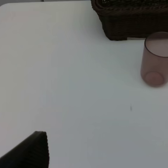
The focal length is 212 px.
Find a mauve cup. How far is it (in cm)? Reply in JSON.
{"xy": [161, 59], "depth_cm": 37.5}
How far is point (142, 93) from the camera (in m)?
0.44
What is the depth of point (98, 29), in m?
0.58
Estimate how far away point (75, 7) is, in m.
0.65
